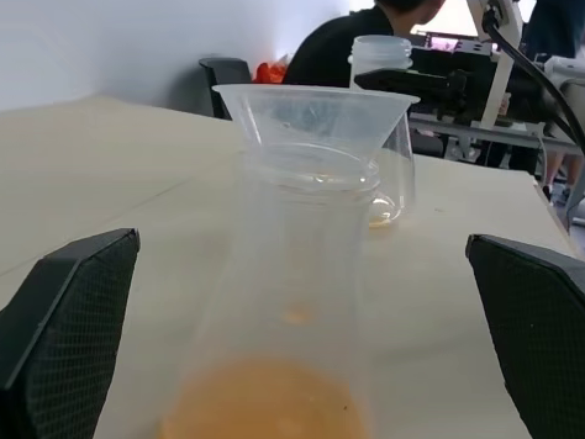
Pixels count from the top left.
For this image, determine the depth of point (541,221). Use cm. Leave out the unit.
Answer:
55.2
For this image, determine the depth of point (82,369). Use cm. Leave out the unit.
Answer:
6.9
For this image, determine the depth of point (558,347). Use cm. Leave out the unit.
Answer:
7.1
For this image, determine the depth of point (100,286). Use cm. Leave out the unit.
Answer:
7.7
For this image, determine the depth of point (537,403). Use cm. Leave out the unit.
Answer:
7.6
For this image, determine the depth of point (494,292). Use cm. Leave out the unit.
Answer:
9.3
